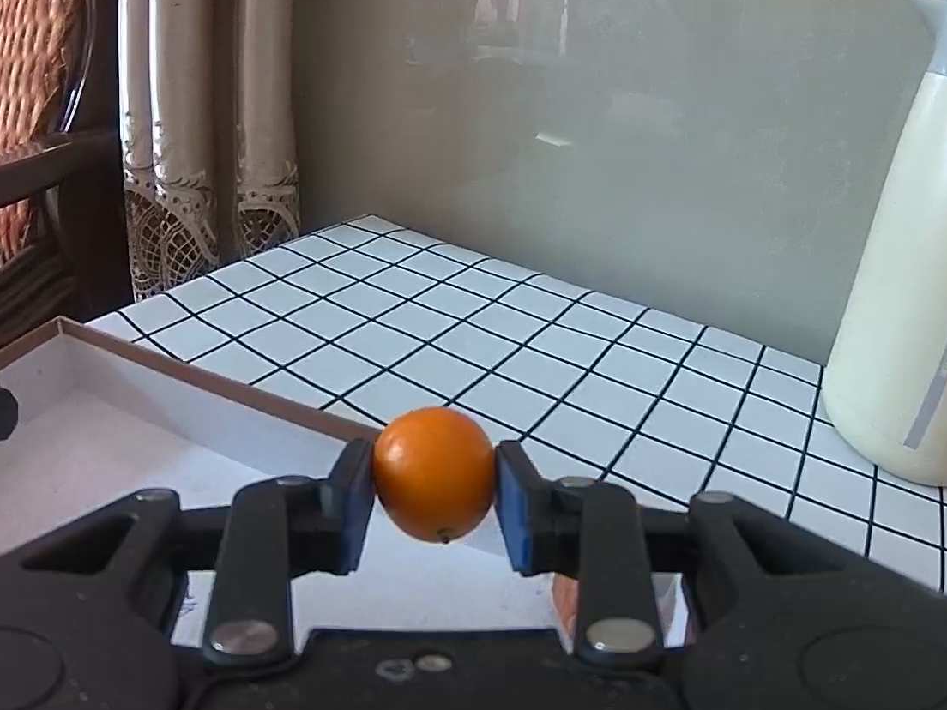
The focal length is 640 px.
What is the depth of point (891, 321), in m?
0.279
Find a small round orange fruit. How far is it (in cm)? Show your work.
Position in the image: (433, 461)
Endpoints: (434, 408), (434, 540)
Apparent size = 540 - 408 = 132 px
True size ~ 2.9 cm
Depth = focal length * true size / apparent size = 640 * 2.9 / 132 = 14.1 cm
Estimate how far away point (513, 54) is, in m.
0.497
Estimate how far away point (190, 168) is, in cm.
58.4
